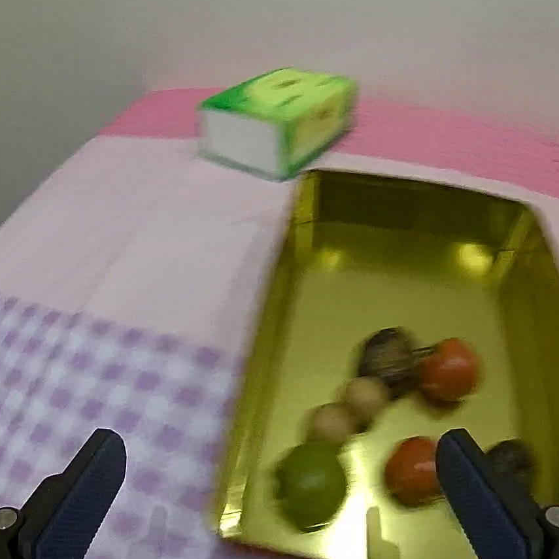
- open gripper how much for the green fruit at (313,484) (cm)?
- 3.2 centimeters
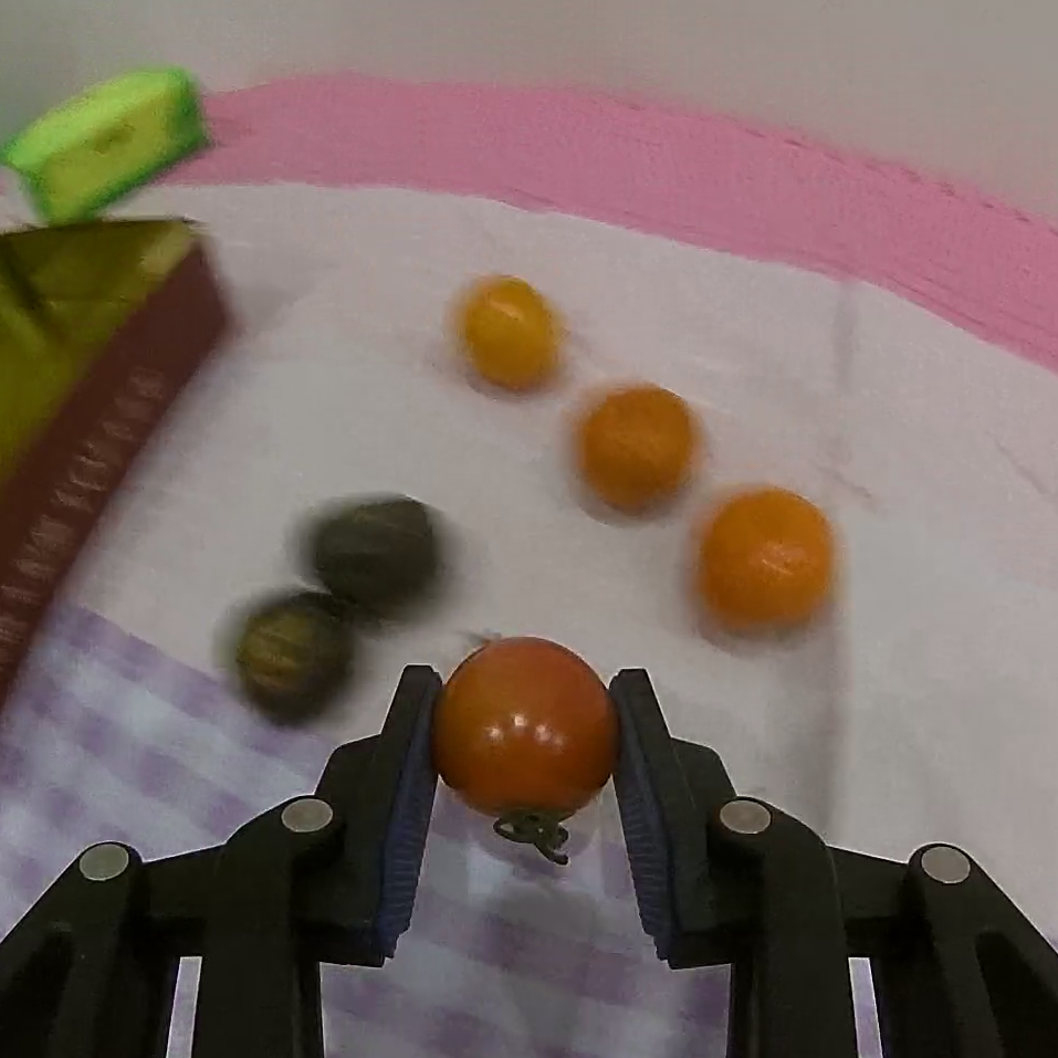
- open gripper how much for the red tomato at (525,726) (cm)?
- 3.0 centimeters
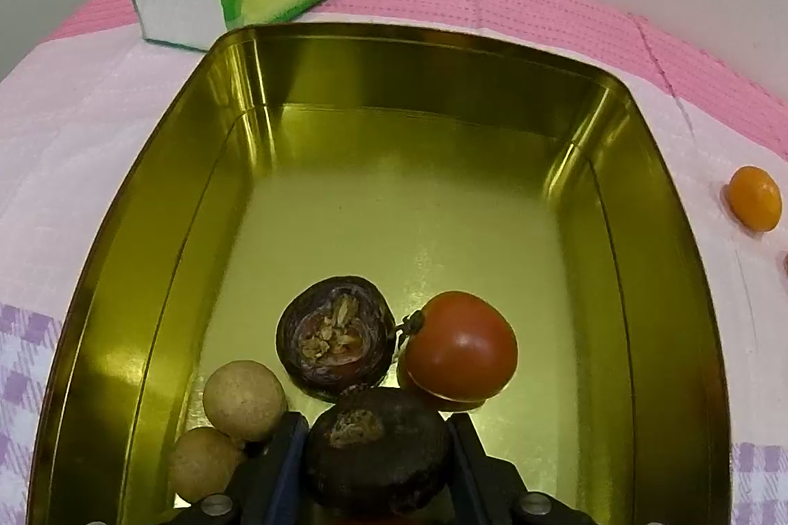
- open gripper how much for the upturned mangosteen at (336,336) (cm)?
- 3.5 centimeters
